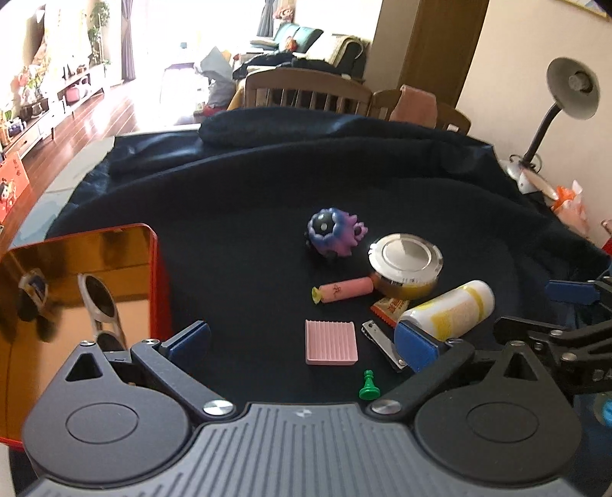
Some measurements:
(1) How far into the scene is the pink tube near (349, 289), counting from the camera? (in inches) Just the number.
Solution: 10.4
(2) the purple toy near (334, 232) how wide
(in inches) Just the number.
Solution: 2.1
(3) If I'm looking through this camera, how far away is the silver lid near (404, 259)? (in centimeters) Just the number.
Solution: 26.7
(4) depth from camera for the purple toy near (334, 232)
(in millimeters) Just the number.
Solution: 273
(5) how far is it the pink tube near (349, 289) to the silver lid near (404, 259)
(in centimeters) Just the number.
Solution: 6.2
